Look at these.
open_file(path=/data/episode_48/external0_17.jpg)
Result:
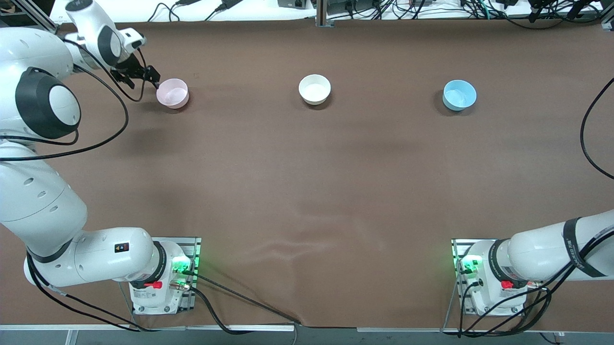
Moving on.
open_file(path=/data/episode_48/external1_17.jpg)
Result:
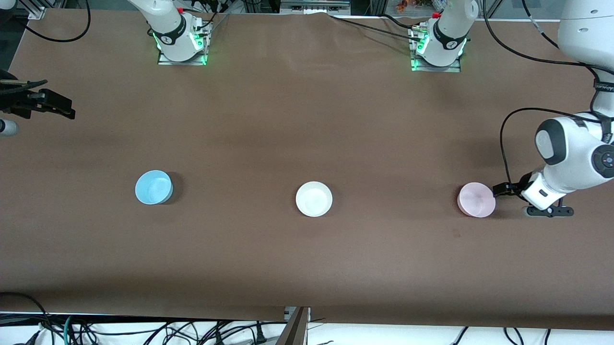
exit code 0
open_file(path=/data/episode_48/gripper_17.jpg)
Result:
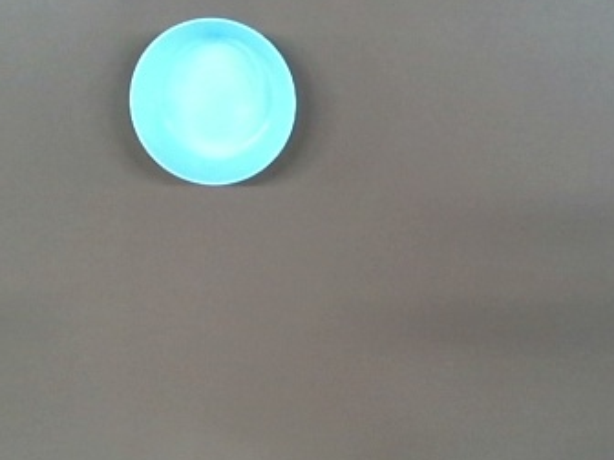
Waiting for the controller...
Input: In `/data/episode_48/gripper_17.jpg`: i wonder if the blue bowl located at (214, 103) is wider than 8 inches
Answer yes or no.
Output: No
